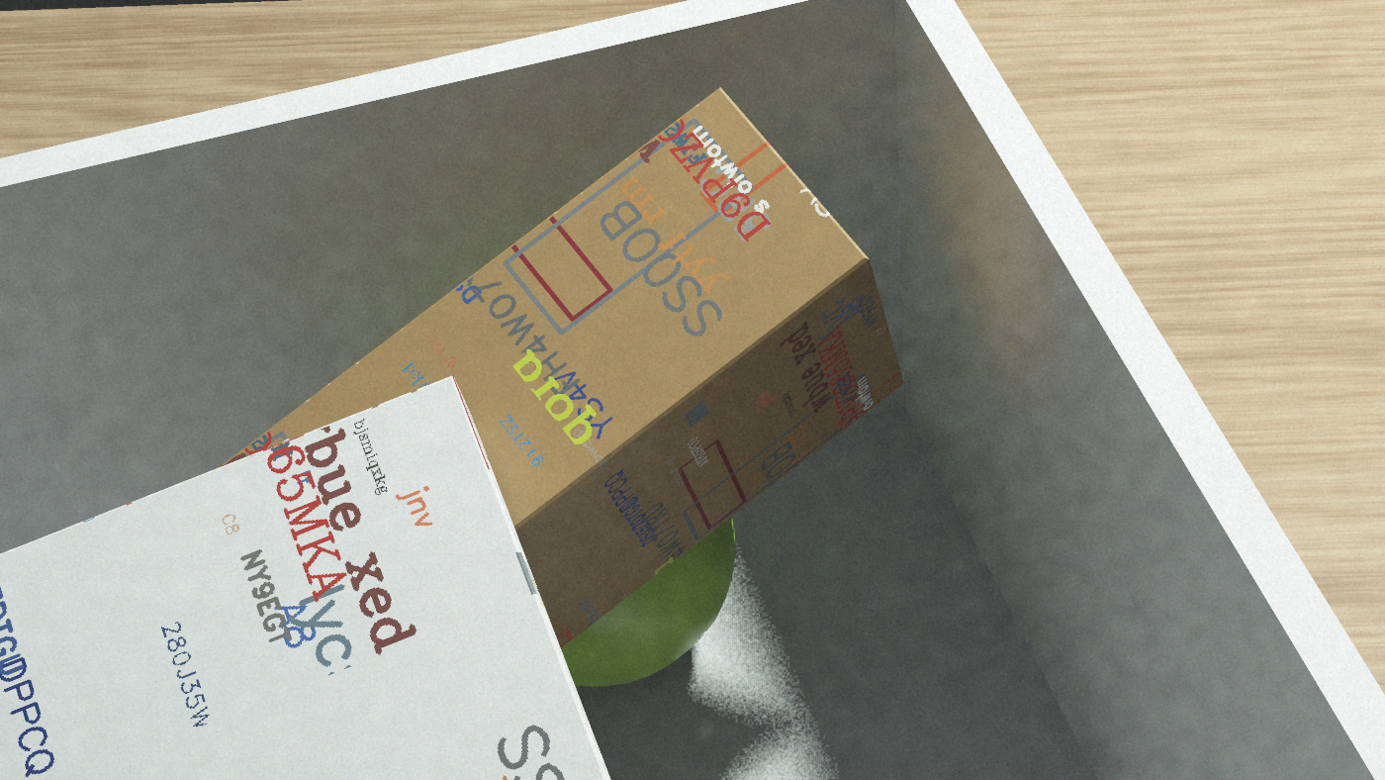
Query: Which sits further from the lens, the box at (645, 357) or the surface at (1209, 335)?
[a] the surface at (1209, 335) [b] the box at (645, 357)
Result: a
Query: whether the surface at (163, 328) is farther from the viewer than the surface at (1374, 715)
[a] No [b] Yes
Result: b
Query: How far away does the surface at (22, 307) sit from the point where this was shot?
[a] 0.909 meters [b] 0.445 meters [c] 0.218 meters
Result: a
